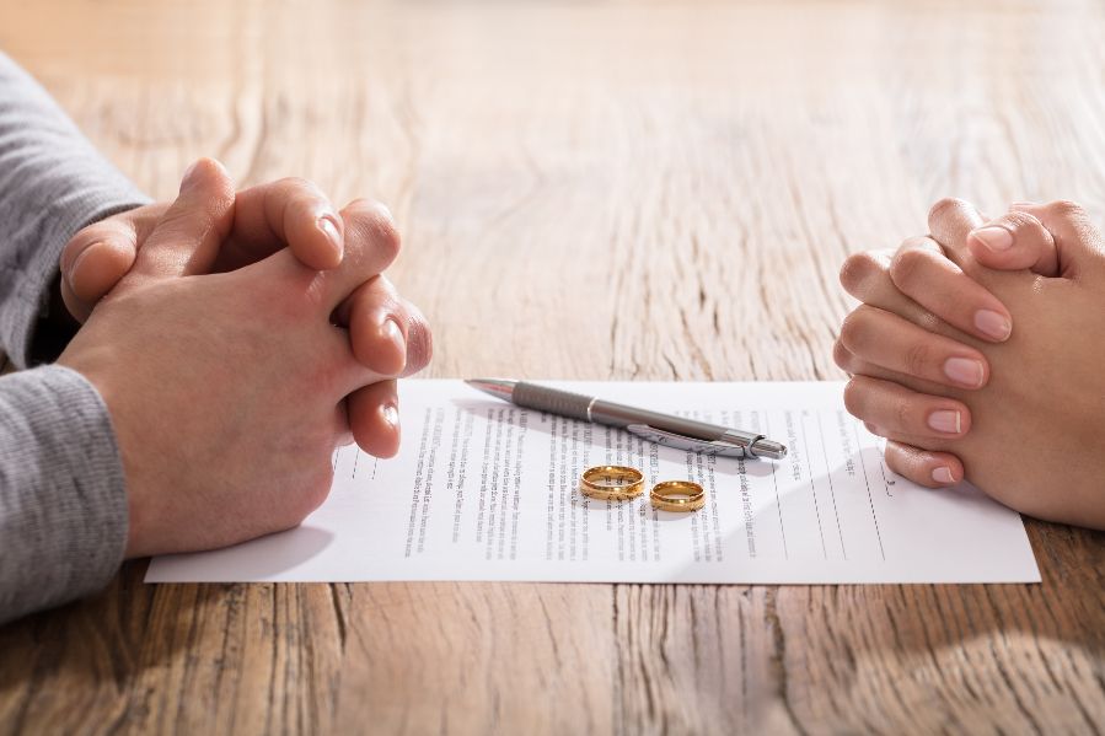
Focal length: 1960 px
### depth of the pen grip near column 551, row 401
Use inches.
29

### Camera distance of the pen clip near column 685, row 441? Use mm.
703

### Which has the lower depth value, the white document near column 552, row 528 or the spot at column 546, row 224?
white document near column 552, row 528

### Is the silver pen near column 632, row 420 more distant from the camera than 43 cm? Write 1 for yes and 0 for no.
1

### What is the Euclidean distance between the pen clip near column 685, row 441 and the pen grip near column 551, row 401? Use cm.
6

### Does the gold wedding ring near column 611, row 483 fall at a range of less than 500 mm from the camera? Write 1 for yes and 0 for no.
0

